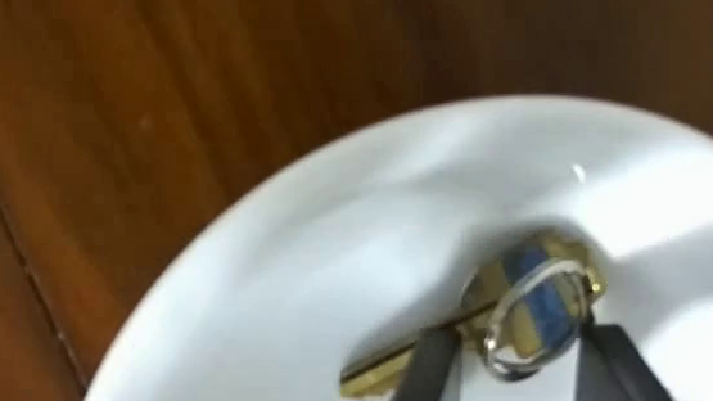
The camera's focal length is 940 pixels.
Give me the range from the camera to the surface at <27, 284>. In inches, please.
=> 6.1 in
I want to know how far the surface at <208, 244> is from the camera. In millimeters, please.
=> 123 mm
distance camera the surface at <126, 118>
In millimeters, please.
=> 153 mm
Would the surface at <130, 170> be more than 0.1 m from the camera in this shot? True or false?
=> true
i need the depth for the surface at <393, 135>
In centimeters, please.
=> 12.6 cm
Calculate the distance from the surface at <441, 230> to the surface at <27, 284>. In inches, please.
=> 2.7 in
